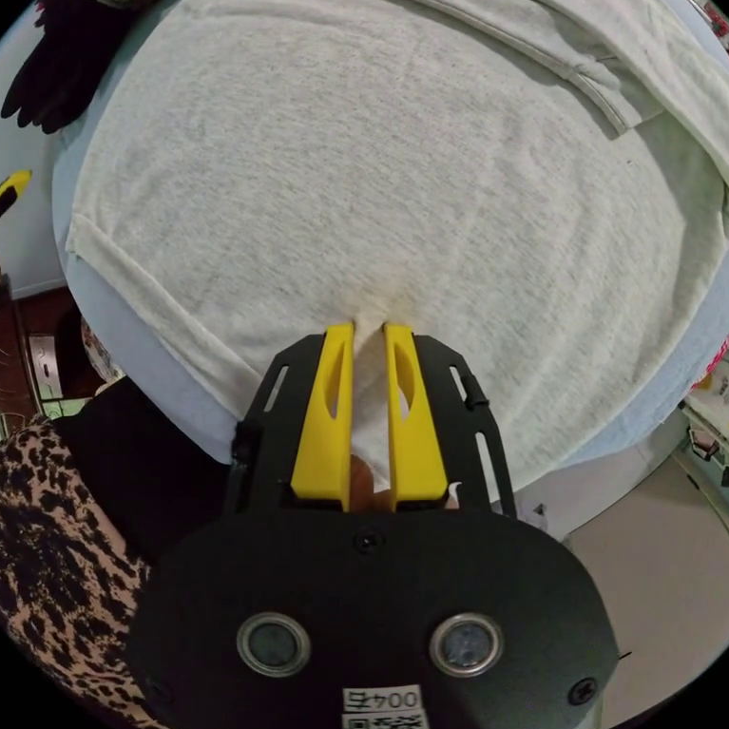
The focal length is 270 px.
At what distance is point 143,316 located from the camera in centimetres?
25.1

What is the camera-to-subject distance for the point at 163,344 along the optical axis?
0.266 metres

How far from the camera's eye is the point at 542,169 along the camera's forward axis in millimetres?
132

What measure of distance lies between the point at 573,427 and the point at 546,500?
5.701ft

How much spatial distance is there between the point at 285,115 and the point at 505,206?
18.9cm

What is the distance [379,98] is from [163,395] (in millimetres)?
421

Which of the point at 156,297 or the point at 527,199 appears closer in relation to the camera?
the point at 527,199

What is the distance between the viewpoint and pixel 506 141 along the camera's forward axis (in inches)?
5.11

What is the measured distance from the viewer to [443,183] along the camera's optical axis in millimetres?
153

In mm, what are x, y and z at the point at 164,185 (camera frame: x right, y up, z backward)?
(-210, 176, -186)

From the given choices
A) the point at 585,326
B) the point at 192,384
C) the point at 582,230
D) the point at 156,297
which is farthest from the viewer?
the point at 192,384

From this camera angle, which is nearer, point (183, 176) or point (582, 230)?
point (582, 230)

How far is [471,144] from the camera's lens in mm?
137

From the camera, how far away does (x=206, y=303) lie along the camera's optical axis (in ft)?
0.736

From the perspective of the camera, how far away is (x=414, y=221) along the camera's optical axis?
16.8cm

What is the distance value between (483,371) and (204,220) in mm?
278

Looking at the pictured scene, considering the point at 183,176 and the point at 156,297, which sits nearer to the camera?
the point at 183,176

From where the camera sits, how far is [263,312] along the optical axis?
217 millimetres

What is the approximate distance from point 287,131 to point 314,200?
68 mm

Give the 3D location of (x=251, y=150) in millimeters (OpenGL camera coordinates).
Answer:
(-98, 175, -164)

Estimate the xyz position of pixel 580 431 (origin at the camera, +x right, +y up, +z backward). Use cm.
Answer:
(20.3, -6.8, -19.8)

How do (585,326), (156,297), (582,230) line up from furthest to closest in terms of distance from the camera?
1. (156,297)
2. (585,326)
3. (582,230)

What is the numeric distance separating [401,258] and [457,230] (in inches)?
1.79
